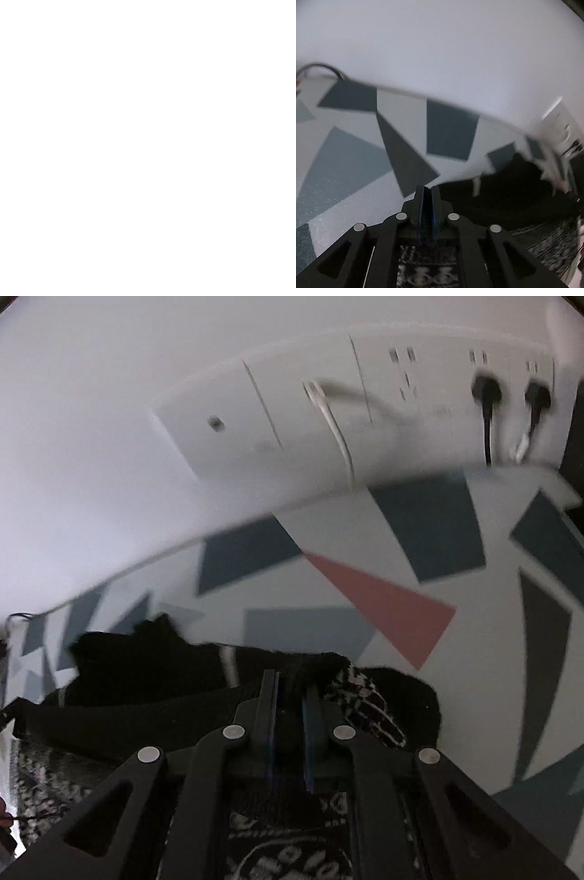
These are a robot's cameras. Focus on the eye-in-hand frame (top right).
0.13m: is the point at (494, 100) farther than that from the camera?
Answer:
Yes.
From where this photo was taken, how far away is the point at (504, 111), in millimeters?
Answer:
I'd say 271mm.
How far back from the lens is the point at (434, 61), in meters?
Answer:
It's 0.180m away.
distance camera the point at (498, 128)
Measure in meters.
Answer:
Maybe 0.308m.
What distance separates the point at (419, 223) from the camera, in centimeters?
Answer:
That's 6.6cm.
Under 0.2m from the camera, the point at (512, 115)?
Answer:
No.
